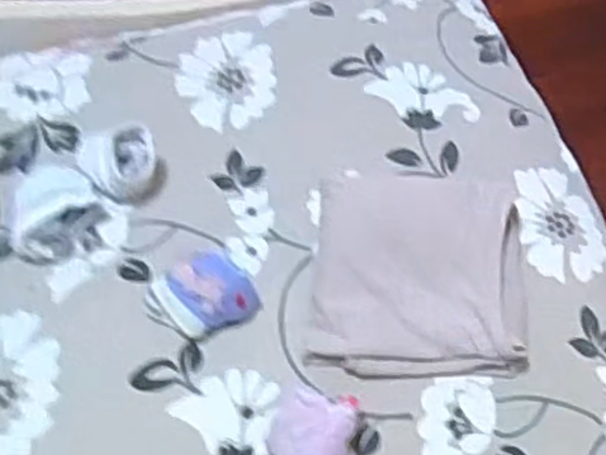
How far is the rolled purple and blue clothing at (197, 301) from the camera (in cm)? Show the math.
Edge pixels: (159, 317), (248, 275)
True size: about 9.1 cm
Apparent size = sqrt((248 - 159)^2 + (317 - 275)^2) = 98 px
Focal length: about 810 px
Depth = focal length * true size / apparent size = 810 * 9.1 / 98 = 75.2 cm
